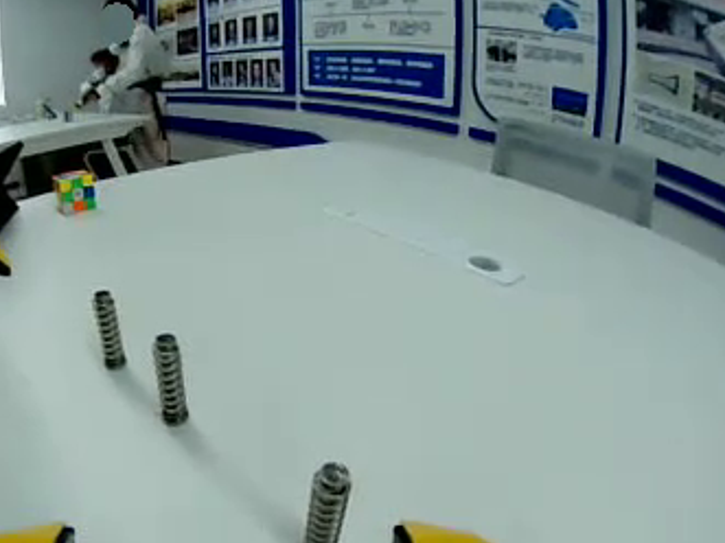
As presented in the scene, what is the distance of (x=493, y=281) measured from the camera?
0.50m

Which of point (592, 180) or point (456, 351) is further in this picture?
point (592, 180)

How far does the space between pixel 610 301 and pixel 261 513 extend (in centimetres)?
46.0

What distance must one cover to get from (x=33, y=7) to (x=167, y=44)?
139.9 cm

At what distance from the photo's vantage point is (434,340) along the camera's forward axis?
1.215 ft

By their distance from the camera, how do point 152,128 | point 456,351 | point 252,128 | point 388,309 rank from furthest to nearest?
point 252,128
point 152,128
point 388,309
point 456,351

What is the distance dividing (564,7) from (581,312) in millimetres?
1853

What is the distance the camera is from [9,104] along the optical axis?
3.16 metres

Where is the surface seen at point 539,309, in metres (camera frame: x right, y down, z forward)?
(0.182, 0.034, 0.445)

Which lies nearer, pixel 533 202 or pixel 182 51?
pixel 533 202

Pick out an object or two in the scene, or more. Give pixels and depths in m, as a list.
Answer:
- coloured cube [79, 191]: 0.595 m

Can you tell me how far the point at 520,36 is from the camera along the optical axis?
6.116 ft

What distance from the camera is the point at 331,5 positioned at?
2465mm

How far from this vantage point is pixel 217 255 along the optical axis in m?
0.48

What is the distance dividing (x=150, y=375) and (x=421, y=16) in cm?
236.9

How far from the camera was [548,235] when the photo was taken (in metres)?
0.69

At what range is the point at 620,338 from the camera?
1.357ft

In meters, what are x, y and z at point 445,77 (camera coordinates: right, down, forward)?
(0.468, -0.972, 2.197)
